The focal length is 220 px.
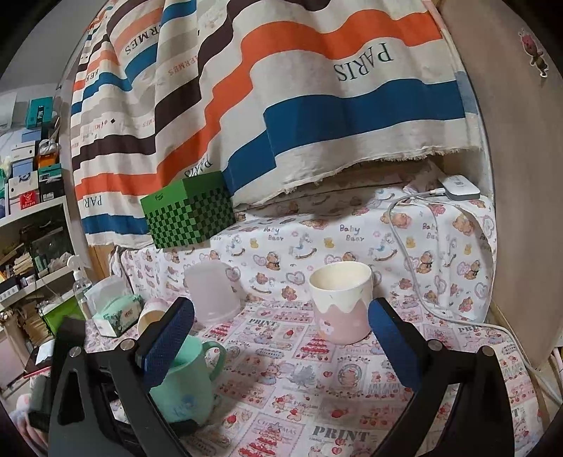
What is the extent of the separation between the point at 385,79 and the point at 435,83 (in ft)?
0.303

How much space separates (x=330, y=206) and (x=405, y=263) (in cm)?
18.6

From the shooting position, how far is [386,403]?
152 mm

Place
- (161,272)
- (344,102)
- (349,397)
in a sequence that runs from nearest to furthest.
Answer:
(349,397)
(344,102)
(161,272)

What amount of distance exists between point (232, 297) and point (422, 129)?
434 millimetres

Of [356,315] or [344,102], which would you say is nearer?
[356,315]

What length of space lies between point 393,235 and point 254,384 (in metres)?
0.287

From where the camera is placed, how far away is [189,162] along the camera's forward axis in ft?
1.629

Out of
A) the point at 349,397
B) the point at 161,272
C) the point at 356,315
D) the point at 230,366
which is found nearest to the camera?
the point at 349,397

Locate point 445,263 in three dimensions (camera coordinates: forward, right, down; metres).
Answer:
(0.257, 0.247, 0.040)

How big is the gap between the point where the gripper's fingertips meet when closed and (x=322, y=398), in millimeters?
154

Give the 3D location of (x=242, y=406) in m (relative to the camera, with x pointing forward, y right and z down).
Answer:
(0.188, -0.045, 0.194)

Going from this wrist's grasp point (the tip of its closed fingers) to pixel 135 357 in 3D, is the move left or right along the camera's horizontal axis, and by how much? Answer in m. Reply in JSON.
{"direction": "left", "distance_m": 0.055}

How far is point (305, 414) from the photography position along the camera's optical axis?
0.547 ft

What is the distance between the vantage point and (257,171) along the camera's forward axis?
1.216ft

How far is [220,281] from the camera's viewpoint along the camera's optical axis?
1.275 ft

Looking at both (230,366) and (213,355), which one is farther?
(213,355)

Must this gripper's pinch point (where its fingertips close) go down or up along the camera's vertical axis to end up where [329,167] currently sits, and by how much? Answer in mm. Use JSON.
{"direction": "up", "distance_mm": 125}

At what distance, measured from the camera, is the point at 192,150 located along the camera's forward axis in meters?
0.480

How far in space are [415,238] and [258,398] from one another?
30.8 cm

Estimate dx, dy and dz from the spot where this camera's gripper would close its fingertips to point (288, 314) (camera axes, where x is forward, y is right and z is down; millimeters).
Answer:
(237, 10, 99)

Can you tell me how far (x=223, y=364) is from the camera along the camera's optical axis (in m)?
0.244

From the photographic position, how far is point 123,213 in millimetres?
541

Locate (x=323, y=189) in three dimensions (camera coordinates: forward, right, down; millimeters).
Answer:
(437, 87, -100)

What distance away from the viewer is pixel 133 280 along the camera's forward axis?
599 mm

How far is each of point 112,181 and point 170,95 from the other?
339 millimetres

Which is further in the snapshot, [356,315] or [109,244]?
[109,244]
